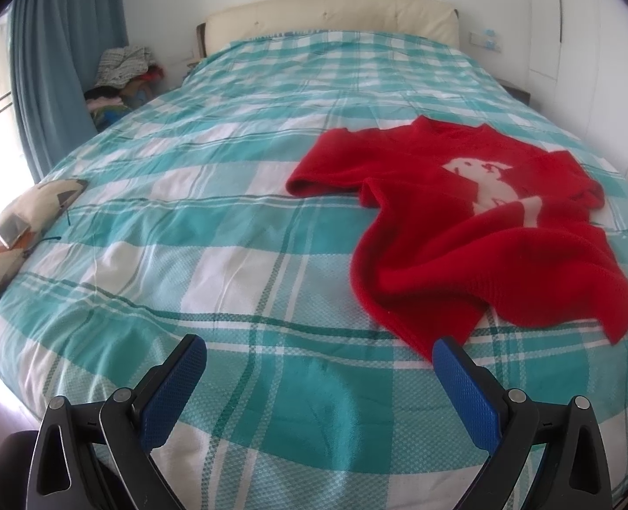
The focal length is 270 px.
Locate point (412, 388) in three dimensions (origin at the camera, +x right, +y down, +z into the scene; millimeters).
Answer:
(59, 80, 141)

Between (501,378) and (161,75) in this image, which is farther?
(161,75)

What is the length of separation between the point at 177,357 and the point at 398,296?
143 millimetres

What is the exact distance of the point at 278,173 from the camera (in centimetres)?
34.9

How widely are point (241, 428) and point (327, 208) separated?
22.3cm

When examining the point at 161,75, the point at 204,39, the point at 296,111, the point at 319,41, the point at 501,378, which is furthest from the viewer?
the point at 161,75

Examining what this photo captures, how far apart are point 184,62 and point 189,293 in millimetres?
2191

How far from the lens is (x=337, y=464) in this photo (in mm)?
108

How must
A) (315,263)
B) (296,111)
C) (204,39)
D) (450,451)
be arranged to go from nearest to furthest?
(450,451) < (315,263) < (296,111) < (204,39)

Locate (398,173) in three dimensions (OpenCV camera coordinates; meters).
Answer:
(0.097, -0.095, 0.295)

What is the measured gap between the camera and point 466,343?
0.513 feet

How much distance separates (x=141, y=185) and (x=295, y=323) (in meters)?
0.368

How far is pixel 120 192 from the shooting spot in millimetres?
374

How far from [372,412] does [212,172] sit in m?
0.363

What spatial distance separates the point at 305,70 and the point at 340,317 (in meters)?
1.164

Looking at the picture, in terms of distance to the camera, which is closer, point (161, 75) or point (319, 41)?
point (319, 41)

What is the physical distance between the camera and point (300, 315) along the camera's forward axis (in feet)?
0.629

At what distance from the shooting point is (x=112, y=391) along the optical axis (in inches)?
4.90

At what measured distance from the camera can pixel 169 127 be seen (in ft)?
1.974

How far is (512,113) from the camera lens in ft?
1.663

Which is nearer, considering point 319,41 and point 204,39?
point 319,41

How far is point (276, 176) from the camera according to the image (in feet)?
1.128

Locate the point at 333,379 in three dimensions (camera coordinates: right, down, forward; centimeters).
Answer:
(1.1, 7.4, 15.0)
